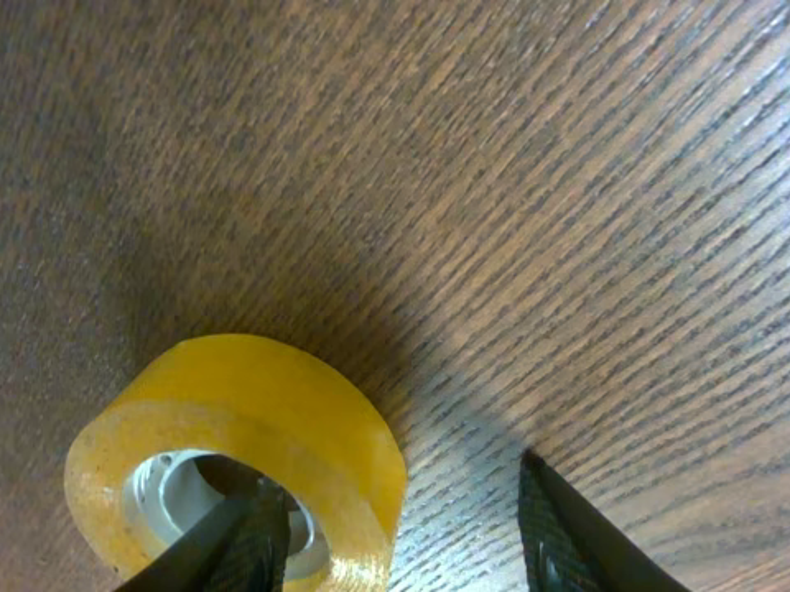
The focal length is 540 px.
Determine the displacement, expressed in the gripper frame, that brings the fingertips to the yellow tape roll @ (237, 397). Measure in cm. Number only. Count right and down and forward as positive. -2.4, -2.5, -0.8
